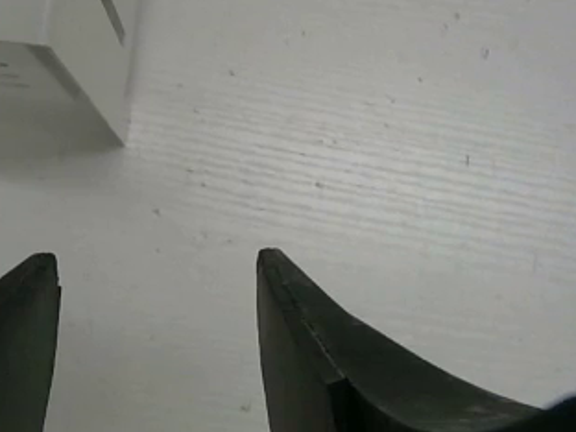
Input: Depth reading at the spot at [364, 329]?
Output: 10.4 cm
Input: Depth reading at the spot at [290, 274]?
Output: 12.9 cm
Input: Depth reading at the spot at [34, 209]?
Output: 28.1 cm
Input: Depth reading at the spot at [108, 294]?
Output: 28.1 cm
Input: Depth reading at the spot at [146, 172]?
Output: 28.6 cm
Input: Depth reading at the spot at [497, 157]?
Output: 30.2 cm
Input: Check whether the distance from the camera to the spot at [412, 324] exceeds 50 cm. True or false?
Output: false
